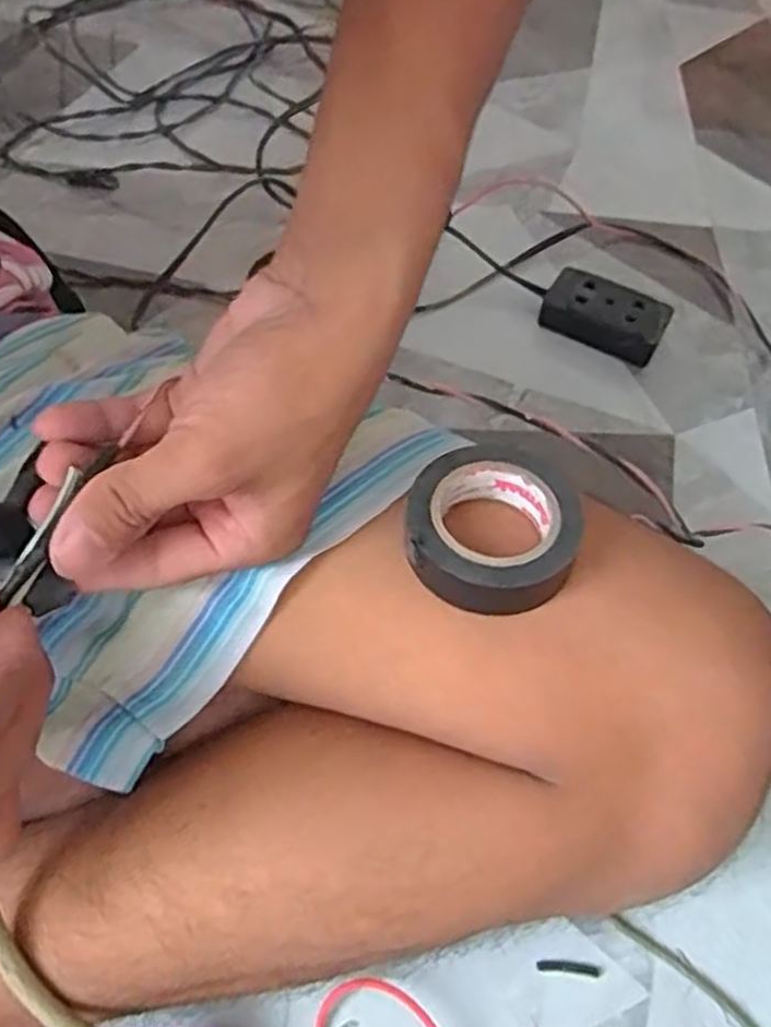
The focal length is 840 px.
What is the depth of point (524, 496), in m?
0.277
